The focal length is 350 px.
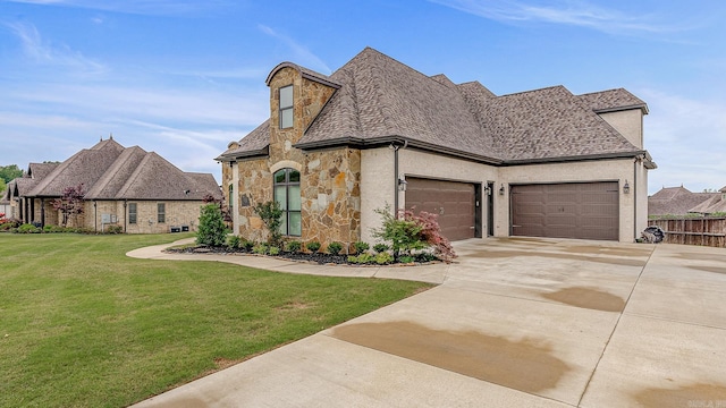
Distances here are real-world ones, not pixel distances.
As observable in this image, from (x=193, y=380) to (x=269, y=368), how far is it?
71 cm

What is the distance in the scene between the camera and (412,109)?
13758mm

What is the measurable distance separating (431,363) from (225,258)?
30.2 ft

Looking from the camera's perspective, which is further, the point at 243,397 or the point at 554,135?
the point at 554,135

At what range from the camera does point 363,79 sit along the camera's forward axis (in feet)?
45.8

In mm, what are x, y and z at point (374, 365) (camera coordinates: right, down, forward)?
(126, 1703, 3732)

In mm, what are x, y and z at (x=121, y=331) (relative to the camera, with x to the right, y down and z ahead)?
(-3214, 1702, 4723)

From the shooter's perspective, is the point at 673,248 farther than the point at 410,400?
Yes

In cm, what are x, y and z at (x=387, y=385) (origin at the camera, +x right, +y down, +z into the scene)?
(23, 170, 330)

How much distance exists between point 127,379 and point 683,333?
6493mm

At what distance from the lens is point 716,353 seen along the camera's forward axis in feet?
13.1

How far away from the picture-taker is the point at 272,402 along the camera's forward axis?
3.02m

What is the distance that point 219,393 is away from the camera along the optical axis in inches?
125

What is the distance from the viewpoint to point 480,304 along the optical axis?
233 inches

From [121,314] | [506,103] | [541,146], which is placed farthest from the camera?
[506,103]

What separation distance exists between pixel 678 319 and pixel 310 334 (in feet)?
17.3

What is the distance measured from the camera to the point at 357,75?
565 inches

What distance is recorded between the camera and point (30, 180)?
3159 centimetres

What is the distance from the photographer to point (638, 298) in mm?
6172

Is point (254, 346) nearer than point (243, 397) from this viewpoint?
No

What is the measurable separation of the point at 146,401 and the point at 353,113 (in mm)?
10623

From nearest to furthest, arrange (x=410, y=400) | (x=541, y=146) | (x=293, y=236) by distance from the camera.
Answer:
1. (x=410, y=400)
2. (x=293, y=236)
3. (x=541, y=146)

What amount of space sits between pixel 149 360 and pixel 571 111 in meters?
19.4
